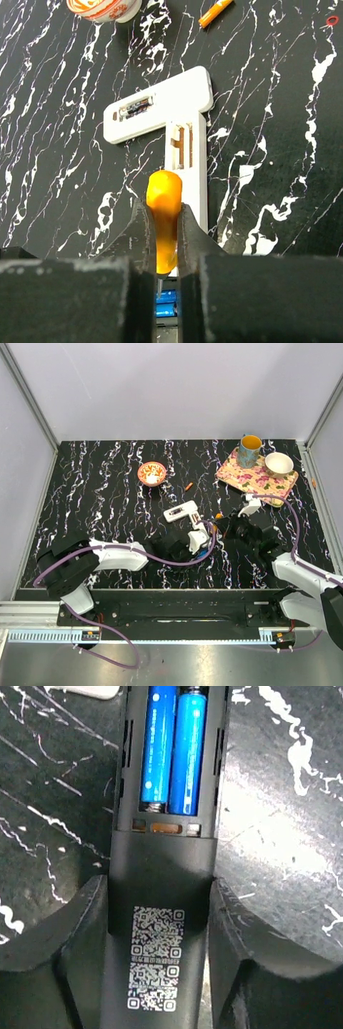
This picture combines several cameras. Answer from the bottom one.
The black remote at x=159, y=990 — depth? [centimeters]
13 centimetres.

